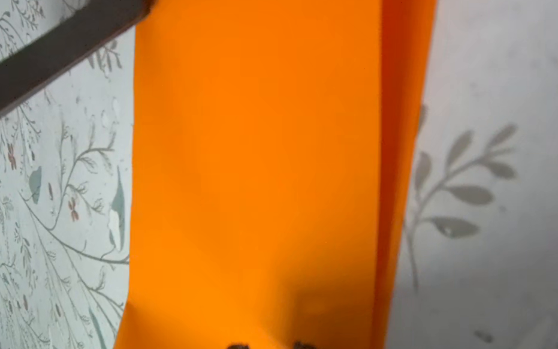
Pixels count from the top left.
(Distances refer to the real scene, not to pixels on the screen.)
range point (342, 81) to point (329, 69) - 4 mm
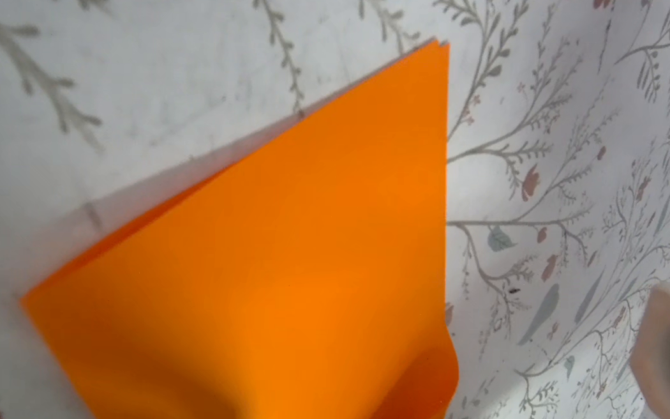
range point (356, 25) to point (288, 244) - 41 mm
